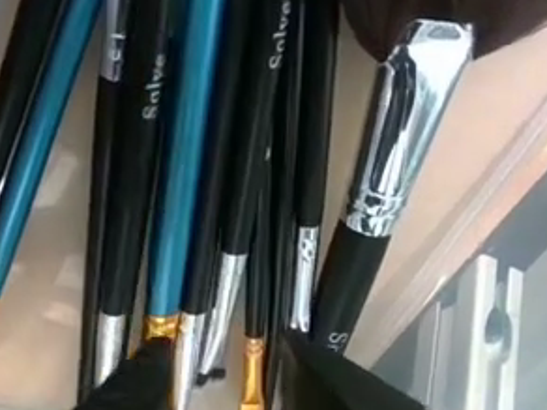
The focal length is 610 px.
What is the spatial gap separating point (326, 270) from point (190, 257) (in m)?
0.032

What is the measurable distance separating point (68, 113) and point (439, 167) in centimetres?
8.9

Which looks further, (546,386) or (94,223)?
(546,386)

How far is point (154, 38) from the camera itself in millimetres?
106

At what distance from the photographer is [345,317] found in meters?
0.147

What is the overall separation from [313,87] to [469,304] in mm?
83

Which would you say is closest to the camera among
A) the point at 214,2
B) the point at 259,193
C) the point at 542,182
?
the point at 214,2

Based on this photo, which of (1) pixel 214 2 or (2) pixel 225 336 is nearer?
(1) pixel 214 2

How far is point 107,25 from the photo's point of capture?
0.107m

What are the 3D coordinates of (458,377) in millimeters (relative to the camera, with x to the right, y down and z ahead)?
(46, 45, 162)

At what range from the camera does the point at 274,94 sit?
12.2 centimetres

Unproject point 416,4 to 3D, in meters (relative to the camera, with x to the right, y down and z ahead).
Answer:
(0.024, -0.034, 0.113)

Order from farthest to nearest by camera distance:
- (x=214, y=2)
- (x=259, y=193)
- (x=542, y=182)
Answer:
(x=542, y=182), (x=259, y=193), (x=214, y=2)

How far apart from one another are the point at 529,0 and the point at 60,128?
0.089m

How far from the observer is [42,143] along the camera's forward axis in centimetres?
11.3

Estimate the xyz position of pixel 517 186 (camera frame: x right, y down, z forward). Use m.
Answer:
(0.061, -0.004, 0.167)

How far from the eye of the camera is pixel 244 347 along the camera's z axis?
0.152 meters

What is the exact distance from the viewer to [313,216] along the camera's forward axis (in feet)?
0.448

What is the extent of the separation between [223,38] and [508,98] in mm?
73

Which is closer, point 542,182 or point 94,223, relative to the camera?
point 94,223

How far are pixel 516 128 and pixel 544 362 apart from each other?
56 mm

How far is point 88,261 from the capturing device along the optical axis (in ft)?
0.418

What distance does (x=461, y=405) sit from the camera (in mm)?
158
